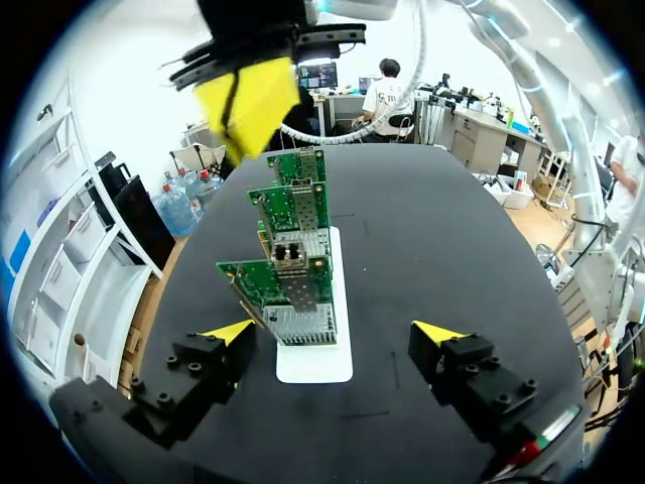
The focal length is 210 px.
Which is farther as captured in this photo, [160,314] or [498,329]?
[160,314]

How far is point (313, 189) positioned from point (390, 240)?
0.639 feet

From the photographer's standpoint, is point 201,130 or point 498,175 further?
point 201,130

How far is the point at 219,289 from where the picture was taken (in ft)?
0.894

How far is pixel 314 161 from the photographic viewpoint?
21.6cm

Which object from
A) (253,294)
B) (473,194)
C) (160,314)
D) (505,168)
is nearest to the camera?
(253,294)

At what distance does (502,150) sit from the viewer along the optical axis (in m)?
1.385

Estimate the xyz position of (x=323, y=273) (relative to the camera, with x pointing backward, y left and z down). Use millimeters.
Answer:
(-119, 5, 15)

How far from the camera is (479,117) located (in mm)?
1405

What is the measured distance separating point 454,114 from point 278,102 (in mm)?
2256

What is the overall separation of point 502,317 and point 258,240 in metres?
0.395

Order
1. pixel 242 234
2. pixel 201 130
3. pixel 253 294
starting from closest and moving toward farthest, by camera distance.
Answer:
pixel 253 294
pixel 242 234
pixel 201 130

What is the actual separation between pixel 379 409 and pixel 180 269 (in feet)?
1.191

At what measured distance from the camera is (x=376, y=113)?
1587 millimetres

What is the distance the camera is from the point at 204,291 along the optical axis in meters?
0.270

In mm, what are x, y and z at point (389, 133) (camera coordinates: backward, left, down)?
(-1711, -528, -1043)

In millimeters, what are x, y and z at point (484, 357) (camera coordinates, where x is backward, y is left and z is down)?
(-59, -60, 44)

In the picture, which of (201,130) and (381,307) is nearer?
(381,307)

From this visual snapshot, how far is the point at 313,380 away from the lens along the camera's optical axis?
0.610 ft

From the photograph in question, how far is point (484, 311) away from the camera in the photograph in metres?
0.221

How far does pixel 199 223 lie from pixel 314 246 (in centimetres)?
33.4

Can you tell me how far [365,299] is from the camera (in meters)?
0.253

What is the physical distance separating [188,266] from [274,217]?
0.242m
